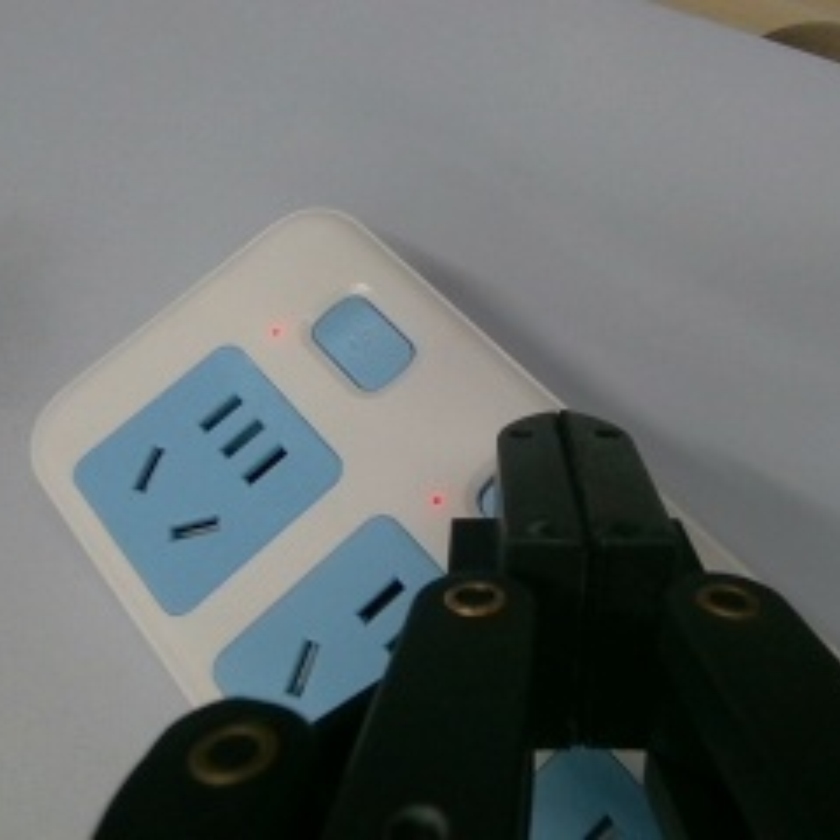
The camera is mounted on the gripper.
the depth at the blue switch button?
~12.5 centimetres
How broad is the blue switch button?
~1.1 centimetres
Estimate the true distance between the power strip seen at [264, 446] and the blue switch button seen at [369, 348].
~2.3 centimetres
